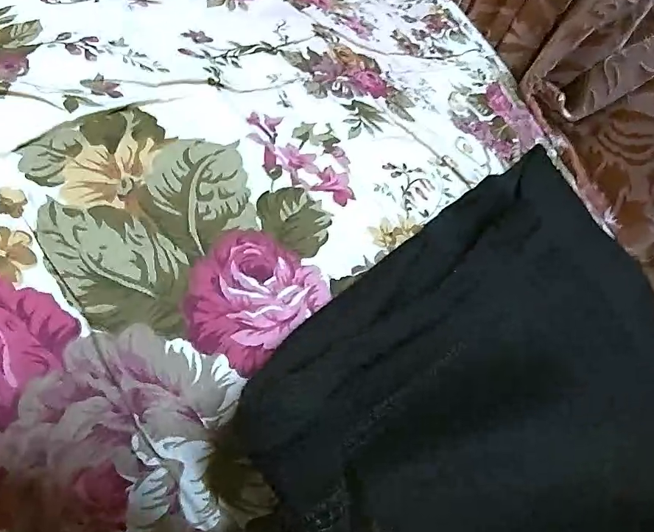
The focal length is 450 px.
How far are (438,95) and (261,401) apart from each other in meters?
0.300

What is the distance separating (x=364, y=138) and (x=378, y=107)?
4.2 cm

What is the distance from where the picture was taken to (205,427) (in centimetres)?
11.2

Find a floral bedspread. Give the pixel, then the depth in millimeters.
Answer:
(56, 153), 124 millimeters

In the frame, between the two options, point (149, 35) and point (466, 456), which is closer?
point (466, 456)

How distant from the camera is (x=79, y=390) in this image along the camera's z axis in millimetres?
97

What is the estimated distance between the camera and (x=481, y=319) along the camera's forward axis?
18.9 cm

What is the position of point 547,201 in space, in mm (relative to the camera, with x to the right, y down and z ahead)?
(170, -57, 323)

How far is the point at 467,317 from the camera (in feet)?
0.610

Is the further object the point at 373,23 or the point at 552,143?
the point at 552,143

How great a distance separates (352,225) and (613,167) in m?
0.426

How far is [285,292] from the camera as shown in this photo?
152mm

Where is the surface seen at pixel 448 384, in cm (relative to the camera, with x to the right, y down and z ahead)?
(4.5, 4.3, 15.9)

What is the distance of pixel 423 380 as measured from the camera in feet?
0.510

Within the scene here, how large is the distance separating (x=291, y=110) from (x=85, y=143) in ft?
0.370

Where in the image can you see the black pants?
(490, 382)

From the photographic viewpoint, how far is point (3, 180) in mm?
108

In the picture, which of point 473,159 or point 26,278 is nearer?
point 26,278

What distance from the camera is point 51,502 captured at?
7.9 centimetres
